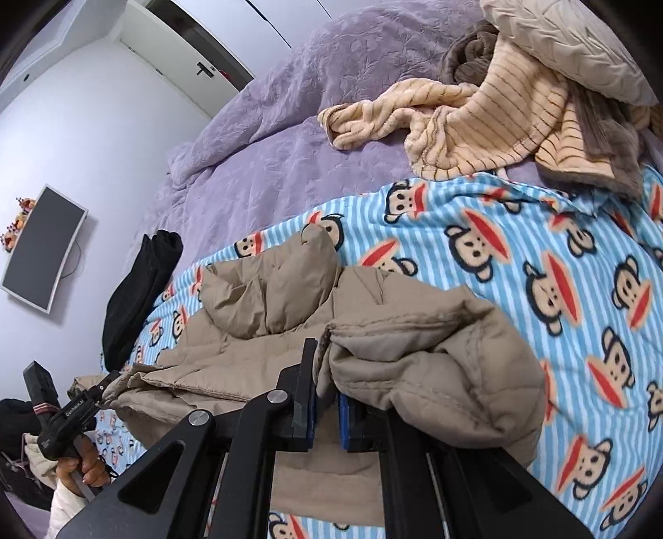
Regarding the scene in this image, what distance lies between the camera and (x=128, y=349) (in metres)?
0.571

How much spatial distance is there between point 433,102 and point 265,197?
360 millimetres

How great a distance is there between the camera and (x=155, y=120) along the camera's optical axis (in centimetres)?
156.7

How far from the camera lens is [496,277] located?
0.745 ft

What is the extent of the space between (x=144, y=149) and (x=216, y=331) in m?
2.115

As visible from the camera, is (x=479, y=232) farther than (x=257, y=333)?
No

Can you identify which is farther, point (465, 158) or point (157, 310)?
point (157, 310)

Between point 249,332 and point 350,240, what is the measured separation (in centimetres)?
19.1

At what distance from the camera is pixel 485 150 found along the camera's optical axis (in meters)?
0.282

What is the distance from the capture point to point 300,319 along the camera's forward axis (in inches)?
12.22

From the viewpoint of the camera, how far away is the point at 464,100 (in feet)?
0.903

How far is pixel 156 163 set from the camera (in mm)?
1634

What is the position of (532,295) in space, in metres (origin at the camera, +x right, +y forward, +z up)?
(0.206, 0.191, -0.013)

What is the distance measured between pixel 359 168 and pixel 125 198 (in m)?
1.878

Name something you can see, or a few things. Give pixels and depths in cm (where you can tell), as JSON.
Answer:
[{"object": "jacket", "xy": [269, 290], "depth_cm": 32.8}, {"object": "monitor", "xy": [46, 249]}]

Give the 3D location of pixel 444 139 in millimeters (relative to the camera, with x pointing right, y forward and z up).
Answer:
(166, 285, 200)

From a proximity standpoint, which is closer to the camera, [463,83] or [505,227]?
[505,227]

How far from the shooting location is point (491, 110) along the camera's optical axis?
22.5 cm
